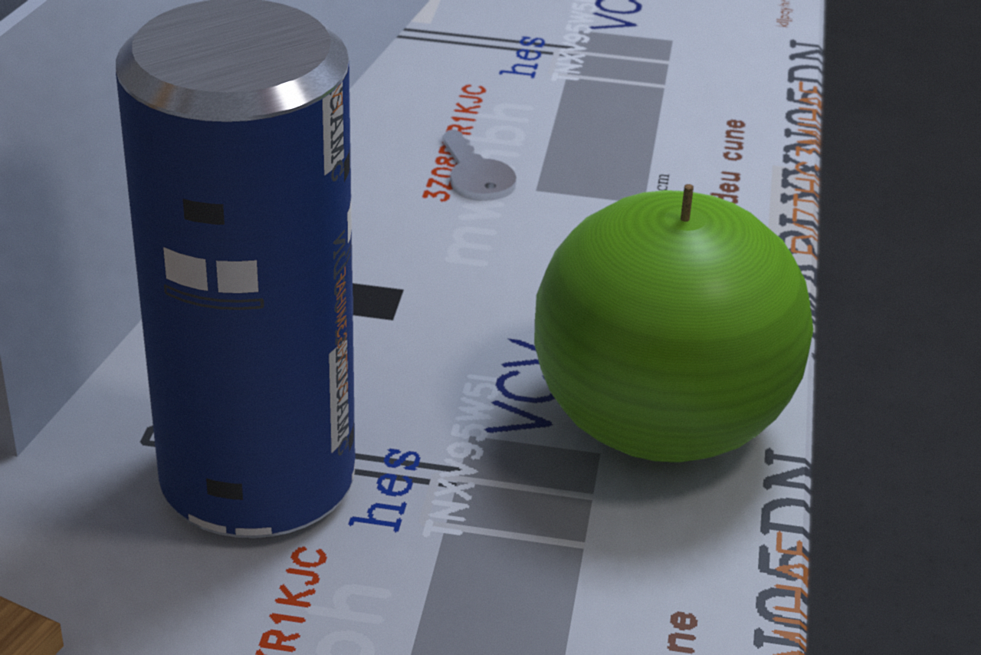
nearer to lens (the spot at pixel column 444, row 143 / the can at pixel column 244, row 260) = the can at pixel column 244, row 260
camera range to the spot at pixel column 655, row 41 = 0.694 m
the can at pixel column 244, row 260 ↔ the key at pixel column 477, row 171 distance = 0.212 m
